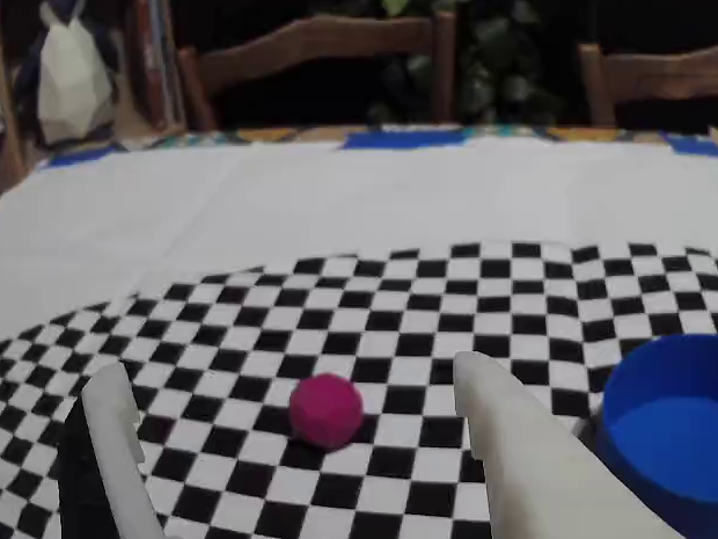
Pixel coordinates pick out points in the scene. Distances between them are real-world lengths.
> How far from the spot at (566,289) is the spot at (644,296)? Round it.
about 5 centimetres
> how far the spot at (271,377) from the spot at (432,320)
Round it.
about 9 centimetres
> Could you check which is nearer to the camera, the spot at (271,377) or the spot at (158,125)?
the spot at (271,377)
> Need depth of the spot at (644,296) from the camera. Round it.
about 34 centimetres
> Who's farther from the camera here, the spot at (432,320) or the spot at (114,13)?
the spot at (114,13)
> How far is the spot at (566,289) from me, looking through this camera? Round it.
about 37 centimetres
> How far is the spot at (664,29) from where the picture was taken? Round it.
about 92 centimetres
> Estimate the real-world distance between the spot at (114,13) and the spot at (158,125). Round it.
about 33 centimetres
